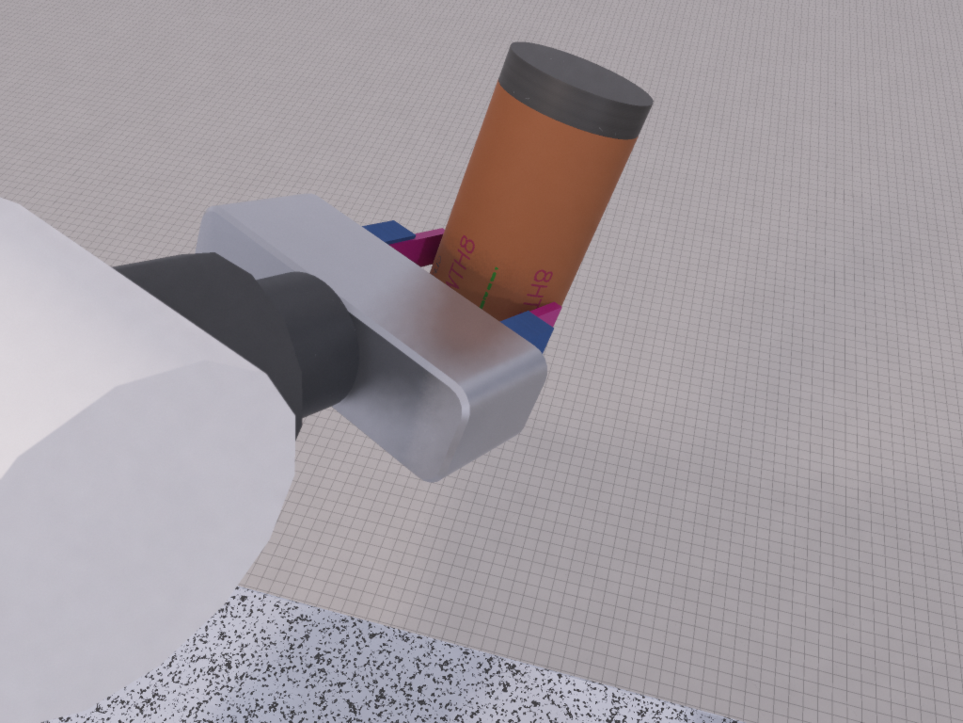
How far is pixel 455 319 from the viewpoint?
331 millimetres

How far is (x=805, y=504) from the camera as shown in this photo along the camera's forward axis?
5.615ft

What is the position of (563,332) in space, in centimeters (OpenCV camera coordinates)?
(19.2, -6.7, 202.2)

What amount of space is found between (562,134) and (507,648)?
4.259 ft

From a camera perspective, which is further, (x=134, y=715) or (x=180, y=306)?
(x=134, y=715)

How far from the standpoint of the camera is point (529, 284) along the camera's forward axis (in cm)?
39.3

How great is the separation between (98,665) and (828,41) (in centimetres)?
322.2

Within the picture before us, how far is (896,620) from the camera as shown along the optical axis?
5.080ft

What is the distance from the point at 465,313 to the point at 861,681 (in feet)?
4.68

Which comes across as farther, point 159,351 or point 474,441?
point 474,441

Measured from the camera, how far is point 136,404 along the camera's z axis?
7.51 inches

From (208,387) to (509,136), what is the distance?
0.20m

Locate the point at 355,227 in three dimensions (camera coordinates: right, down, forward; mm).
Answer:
(-54, -57, 368)

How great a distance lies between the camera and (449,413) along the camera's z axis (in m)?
0.30

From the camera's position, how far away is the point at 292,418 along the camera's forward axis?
0.24 m

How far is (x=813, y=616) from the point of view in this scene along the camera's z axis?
1.55 meters

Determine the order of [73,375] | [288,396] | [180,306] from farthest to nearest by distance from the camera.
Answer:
[288,396] → [180,306] → [73,375]

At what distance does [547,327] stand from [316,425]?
59.65 inches

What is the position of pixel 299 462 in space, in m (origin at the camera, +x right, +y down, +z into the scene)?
(-0.371, 0.206, 1.773)

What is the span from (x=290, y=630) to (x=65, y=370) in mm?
450

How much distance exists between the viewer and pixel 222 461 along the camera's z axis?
225mm

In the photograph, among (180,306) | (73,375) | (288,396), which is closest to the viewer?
(73,375)

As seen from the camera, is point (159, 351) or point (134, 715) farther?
point (134, 715)
